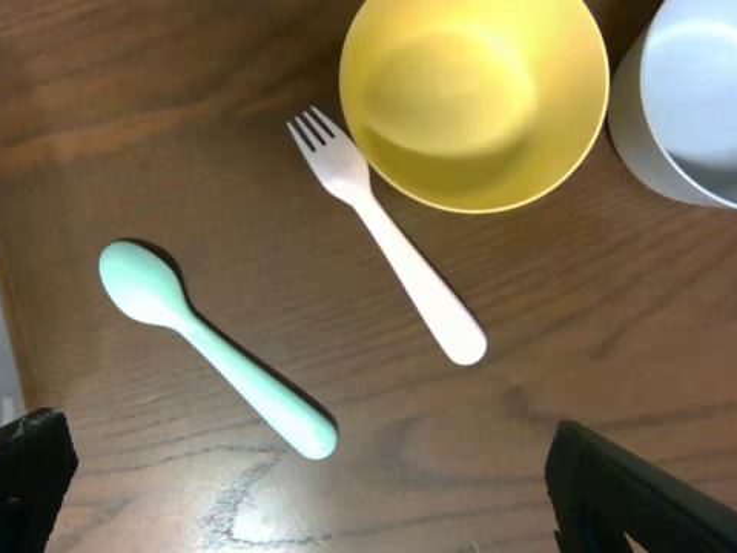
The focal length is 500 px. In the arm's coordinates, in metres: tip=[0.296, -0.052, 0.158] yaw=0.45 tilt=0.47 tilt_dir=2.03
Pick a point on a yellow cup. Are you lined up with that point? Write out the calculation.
Yellow cup: pixel (476, 77)
Where the gripper would land: (305, 354)
Gap right in the image ~ 0.090 m
Gap up in the image ~ 0.147 m
Image right, in the arm's axes = (cos(yaw), sin(yaw)) = (cos(0.45), sin(0.45)) = (0.900, 0.435)
Image up, in the arm's axes = (-sin(yaw), cos(yaw)) = (-0.435, 0.900)
Move = gap right * image right + gap up * image up = 0.090 * (0.900, 0.435) + 0.147 * (-0.435, 0.900) = (0.017, 0.171) m
New position = tip + move = (0.296, -0.052) + (0.017, 0.171) = (0.313, 0.119) m
Length of the move = sqrt(0.017**2 + 0.171**2) = 0.172 m
Lined up (within 0.02 m)? 0.172 >= 0.02, so no
